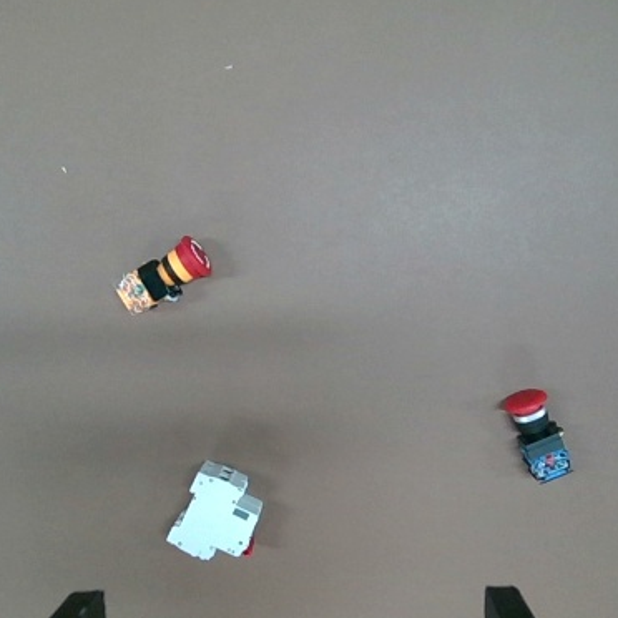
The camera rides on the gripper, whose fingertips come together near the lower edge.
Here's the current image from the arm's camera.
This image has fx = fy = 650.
Looking at the image, is the white circuit breaker situated on the gripper's left or right? Answer in JSON.

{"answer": "left"}

